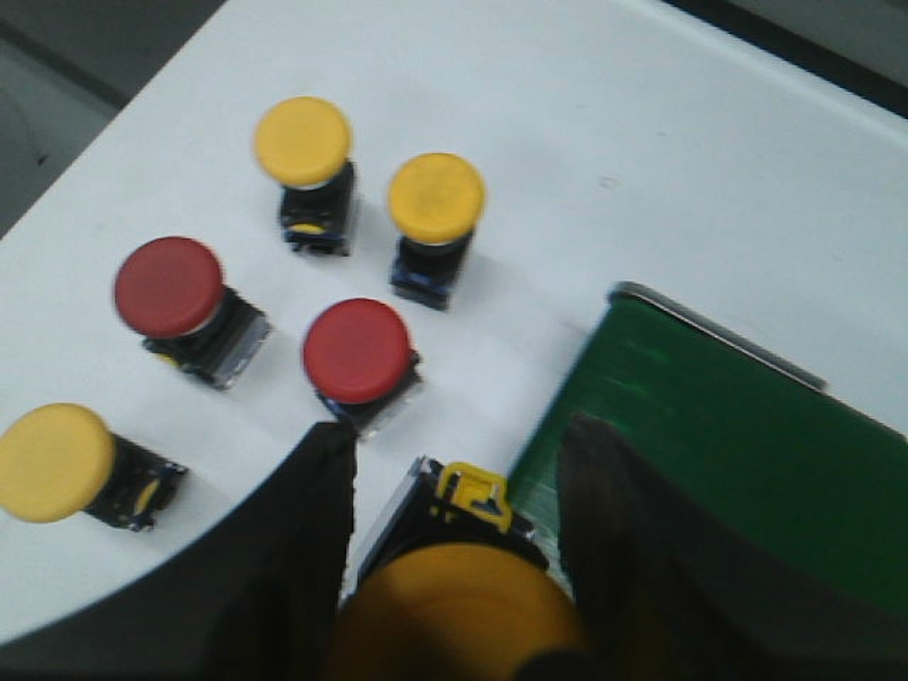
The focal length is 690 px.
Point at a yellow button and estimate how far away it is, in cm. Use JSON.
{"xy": [58, 453], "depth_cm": 22.6}
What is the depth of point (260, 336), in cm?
31.3
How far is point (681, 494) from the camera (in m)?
0.097
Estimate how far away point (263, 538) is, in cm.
8.3
